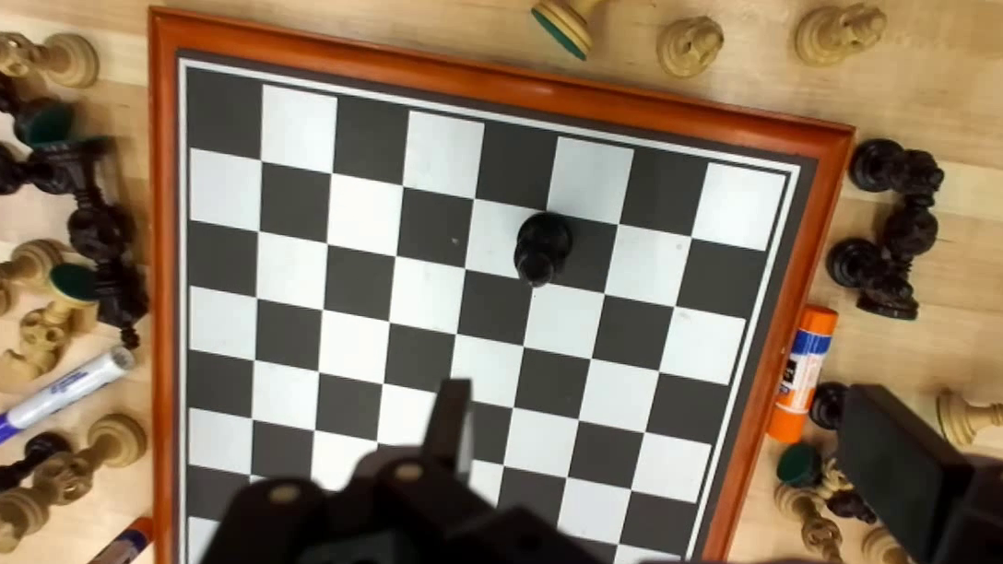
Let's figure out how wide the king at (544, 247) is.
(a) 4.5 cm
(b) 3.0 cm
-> (b) 3.0 cm
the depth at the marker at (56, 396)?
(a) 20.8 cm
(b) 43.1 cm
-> (b) 43.1 cm
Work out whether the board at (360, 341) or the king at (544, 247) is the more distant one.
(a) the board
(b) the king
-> (a) the board
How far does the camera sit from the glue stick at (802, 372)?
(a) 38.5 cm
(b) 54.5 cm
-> (a) 38.5 cm
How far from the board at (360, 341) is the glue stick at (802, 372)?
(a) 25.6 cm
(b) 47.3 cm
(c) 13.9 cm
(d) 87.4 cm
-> (a) 25.6 cm
